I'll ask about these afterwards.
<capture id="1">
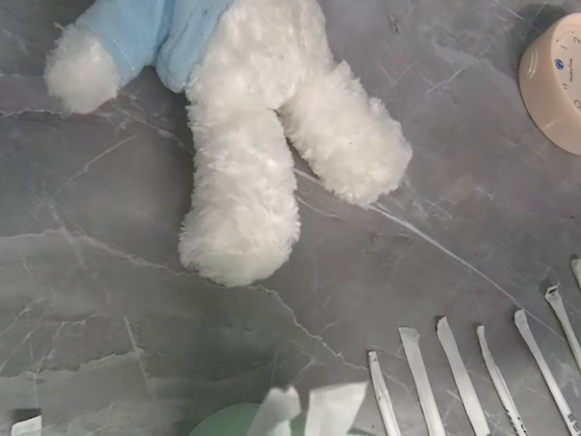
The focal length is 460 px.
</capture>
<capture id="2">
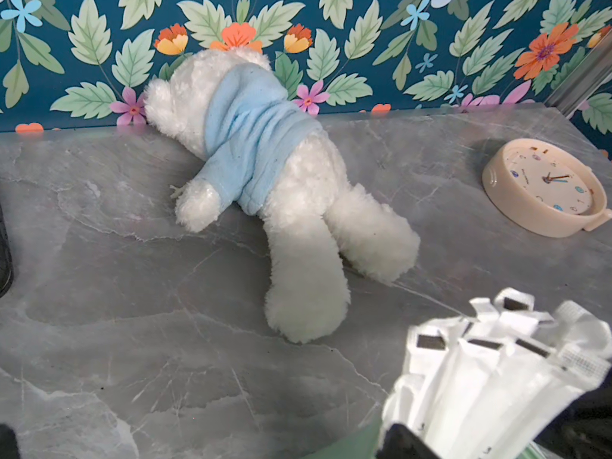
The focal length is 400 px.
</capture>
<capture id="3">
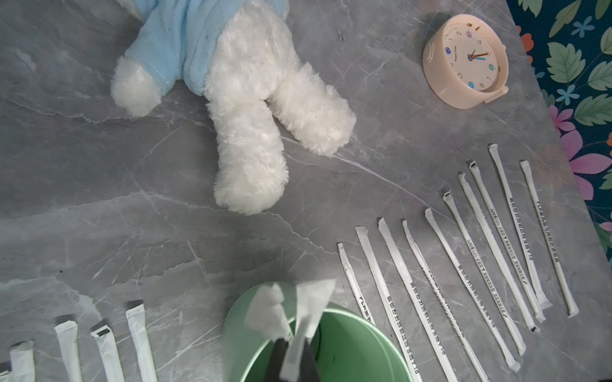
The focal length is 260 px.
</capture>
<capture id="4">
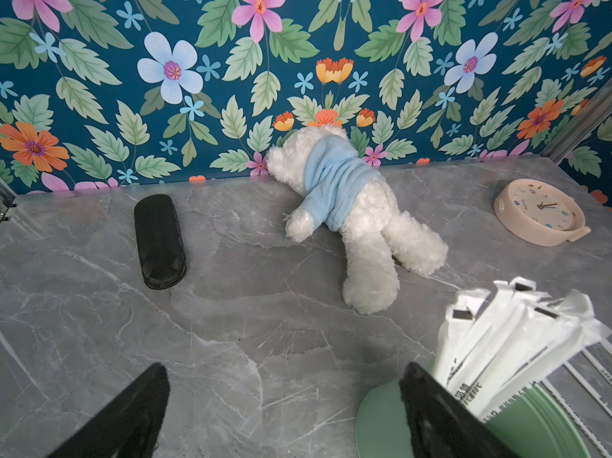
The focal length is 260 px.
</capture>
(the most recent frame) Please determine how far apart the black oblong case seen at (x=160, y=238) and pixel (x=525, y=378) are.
0.405 m

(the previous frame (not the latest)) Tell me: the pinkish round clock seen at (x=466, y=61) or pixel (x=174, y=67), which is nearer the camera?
Pixel (x=174, y=67)

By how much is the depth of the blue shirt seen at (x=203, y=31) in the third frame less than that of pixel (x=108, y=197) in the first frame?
0.093 m

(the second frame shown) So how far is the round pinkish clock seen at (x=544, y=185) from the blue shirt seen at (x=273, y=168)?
0.378 m

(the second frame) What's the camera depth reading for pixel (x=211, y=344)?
0.353 m

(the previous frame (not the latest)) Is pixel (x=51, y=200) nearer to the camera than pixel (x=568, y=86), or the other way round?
Pixel (x=51, y=200)

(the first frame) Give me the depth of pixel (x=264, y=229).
0.272 m

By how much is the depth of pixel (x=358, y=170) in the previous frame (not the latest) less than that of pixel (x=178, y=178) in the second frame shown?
0.102 m

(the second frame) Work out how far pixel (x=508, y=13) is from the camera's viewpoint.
0.606 m

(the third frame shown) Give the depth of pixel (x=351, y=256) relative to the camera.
0.311 m

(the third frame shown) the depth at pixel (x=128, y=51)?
0.217 m

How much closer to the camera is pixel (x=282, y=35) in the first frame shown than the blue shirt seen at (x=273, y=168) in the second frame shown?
0.109 m

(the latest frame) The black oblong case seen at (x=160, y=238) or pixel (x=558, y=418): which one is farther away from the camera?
The black oblong case seen at (x=160, y=238)

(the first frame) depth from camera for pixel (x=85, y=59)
0.257 m

